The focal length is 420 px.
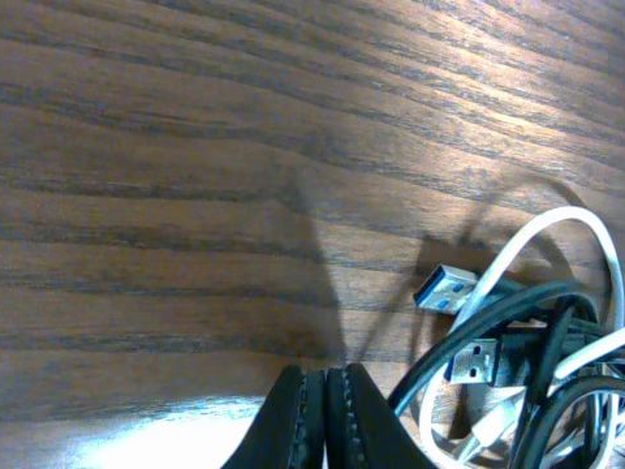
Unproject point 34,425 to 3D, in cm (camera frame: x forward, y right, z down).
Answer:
(7.9, -5.2, 3.6)

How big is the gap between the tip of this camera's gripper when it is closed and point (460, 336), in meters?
0.037

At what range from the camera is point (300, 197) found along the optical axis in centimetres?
9.0

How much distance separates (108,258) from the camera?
7.8cm

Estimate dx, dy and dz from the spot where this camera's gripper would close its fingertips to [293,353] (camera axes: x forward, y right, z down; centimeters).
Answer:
(0.3, -0.5, -0.6)

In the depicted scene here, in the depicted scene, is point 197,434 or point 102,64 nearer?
point 102,64

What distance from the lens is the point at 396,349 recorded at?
0.360 feet

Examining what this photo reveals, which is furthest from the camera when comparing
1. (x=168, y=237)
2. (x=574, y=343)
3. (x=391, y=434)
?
(x=574, y=343)

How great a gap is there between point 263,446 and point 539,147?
0.104 metres

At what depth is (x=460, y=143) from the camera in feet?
0.341

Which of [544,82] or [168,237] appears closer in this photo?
[168,237]

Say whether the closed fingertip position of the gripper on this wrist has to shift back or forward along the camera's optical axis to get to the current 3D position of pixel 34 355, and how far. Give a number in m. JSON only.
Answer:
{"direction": "back", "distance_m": 0.018}

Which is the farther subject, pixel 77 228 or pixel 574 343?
pixel 574 343

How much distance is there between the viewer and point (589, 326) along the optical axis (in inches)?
4.42

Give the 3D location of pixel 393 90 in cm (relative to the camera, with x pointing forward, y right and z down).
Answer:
(9.4, 1.8, -3.2)

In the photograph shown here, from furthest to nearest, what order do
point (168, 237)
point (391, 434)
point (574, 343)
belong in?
point (574, 343), point (168, 237), point (391, 434)

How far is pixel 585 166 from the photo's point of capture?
12.4 cm

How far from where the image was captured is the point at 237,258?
3.46 inches

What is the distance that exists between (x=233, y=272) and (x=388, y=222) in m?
0.038

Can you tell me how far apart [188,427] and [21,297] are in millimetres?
43

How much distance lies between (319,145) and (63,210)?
5.0 centimetres

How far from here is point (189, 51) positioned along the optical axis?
7.6cm

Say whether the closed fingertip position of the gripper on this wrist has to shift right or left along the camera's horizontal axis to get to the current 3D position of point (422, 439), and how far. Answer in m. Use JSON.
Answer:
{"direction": "right", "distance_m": 0.030}

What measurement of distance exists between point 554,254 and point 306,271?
81 mm

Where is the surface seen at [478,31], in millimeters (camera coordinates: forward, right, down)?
(99, 39, -48)

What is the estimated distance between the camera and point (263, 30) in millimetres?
80

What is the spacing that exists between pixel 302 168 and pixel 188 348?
1.74 inches
